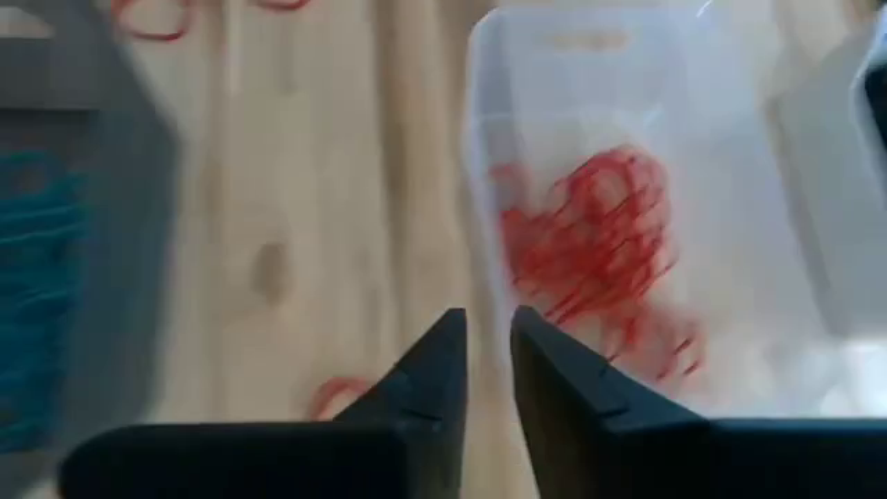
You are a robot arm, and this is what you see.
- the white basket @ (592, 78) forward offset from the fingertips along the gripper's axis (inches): 9.0
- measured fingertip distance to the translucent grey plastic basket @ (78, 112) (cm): 27.2
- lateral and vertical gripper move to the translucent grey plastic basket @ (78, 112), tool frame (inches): 8.5 left / 1.6 up
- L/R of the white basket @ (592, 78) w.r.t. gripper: right
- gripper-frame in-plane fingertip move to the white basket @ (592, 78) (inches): 3.3 right / 2.3 up
